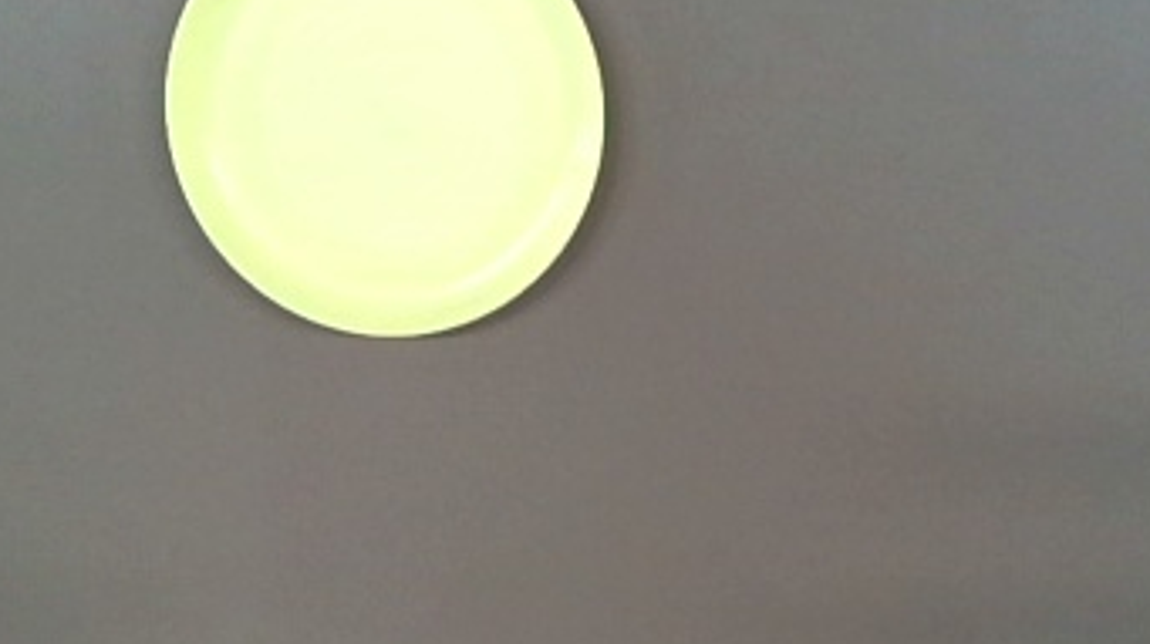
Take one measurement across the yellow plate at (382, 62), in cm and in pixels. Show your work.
Real span ≈ 18.5 cm
Edge pixels: (166, 109), (601, 109)
Apparent span = 601 − 166 = 435 px
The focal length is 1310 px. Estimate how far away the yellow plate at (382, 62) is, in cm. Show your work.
Distance from the camera = focal length × real span ÷ apparent span = 1310 × 18.5 ÷ 435 = 55.7 cm
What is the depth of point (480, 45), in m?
0.553
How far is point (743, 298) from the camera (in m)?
0.588
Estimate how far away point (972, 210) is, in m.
0.574
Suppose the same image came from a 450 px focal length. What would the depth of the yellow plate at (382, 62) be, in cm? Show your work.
Distance from the camera = focal length × real span ÷ apparent span = 450 × 18.5 ÷ 435 = 19.1 cm
